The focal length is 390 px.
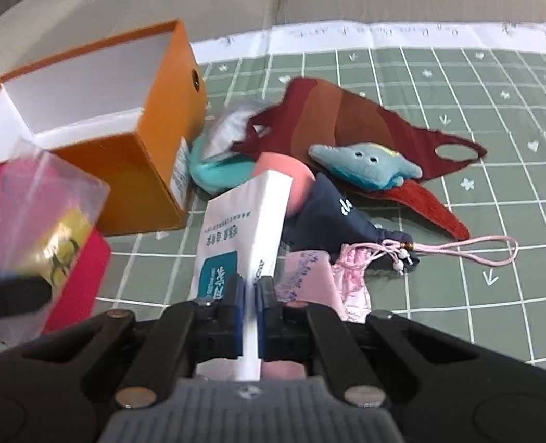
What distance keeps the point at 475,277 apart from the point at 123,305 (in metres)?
0.28

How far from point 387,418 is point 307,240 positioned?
225 millimetres

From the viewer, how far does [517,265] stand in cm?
26.3

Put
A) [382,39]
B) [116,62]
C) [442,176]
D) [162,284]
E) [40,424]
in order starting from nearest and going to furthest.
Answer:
[40,424] < [162,284] < [442,176] < [116,62] < [382,39]

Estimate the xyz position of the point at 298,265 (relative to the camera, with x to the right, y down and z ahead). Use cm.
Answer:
(1.7, 3.0, 26.1)

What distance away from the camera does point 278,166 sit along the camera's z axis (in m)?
0.29

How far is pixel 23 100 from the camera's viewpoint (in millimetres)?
444

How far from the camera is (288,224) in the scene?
0.29m

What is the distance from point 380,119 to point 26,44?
1018mm

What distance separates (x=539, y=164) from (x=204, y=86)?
0.39m

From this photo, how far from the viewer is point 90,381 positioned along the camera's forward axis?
2.68 inches

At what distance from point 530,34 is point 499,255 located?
451 millimetres

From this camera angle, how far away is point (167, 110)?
1.044ft

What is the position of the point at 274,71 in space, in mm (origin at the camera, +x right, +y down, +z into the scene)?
(3, -196, 486)

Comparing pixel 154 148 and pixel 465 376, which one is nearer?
pixel 465 376

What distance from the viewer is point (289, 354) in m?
0.10

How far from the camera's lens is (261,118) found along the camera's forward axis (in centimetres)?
34.6

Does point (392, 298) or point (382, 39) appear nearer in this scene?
point (392, 298)

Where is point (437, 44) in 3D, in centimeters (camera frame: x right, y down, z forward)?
(23.7, -24.6, 47.9)

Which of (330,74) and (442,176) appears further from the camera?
(330,74)

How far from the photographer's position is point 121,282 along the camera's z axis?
0.32 meters

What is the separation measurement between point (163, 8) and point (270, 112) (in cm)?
58.5

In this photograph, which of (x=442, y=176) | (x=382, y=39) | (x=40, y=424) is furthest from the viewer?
(x=382, y=39)
